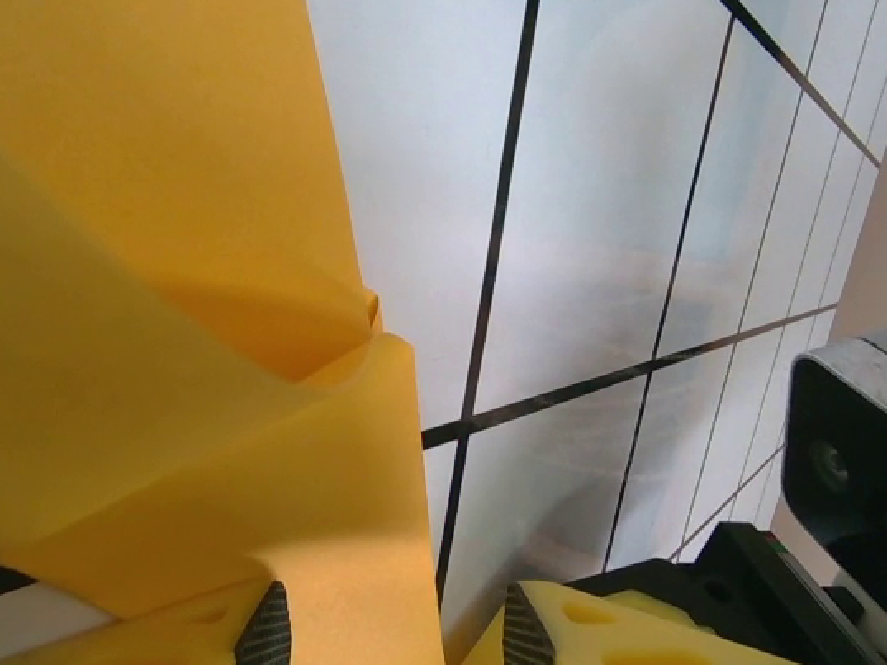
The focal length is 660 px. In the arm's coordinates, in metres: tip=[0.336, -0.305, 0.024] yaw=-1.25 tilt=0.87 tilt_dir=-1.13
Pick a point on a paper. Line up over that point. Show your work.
Paper: pixel (109, 302)
Going straight down, the gripper lands at: (346, 580)
Error right in the picture: about -0.029 m
Error up in the picture: about 0.050 m
Picture right, in the arm's axes = (cos(yaw), sin(yaw)) = (cos(-1.25), sin(-1.25)) = (0.315, -0.949)
Picture up, in the arm's axes = (-sin(yaw), cos(yaw)) = (0.949, 0.315)
Move = error right * picture right + error up * picture up = -0.029 * (0.315, -0.949) + 0.050 * (0.949, 0.315) = (0.038, 0.043) m
New position = tip + move = (0.336, -0.305) + (0.038, 0.043) = (0.374, -0.262) m
Distance to move = sqrt(0.038^2 + 0.043^2) = 0.057 m
Already lined up (within 0.02 m)? 0.057 >= 0.02, so no
